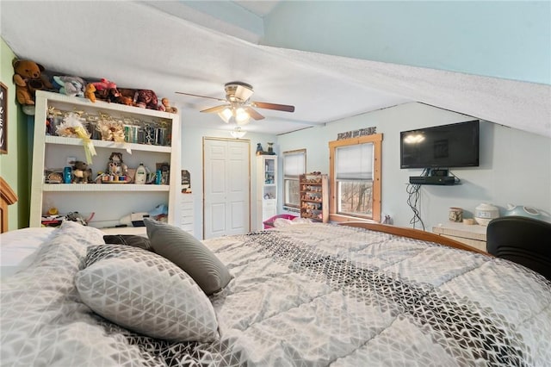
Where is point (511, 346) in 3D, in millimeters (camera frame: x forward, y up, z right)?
(774, -528, 765)

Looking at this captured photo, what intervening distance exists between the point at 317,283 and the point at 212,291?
0.48 m

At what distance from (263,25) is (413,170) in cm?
271

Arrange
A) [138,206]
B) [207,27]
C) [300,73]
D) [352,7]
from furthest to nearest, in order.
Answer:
[138,206] > [300,73] > [207,27] > [352,7]

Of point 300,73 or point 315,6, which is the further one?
point 300,73

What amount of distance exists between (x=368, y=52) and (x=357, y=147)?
311cm

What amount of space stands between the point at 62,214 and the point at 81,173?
45 centimetres

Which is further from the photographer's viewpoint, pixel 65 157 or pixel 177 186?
pixel 177 186

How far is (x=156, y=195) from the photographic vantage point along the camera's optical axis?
2891mm

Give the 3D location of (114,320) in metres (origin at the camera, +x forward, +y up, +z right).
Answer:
(0.66, -0.38, -0.44)

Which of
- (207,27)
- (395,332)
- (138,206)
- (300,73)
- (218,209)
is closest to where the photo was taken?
(395,332)

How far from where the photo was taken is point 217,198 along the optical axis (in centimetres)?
491

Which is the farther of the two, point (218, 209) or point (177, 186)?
point (218, 209)

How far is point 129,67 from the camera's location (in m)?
2.16

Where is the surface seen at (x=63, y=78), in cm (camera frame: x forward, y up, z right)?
(219, 96, -194)

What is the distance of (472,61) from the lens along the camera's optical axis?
76 centimetres

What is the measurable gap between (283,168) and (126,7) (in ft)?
14.2

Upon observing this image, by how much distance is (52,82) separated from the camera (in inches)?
88.6

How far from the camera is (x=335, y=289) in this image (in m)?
1.08

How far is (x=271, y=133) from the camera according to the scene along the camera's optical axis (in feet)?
18.1

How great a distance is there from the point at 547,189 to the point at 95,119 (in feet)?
14.8

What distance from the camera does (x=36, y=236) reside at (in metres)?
1.08

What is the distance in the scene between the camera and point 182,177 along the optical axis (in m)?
4.45
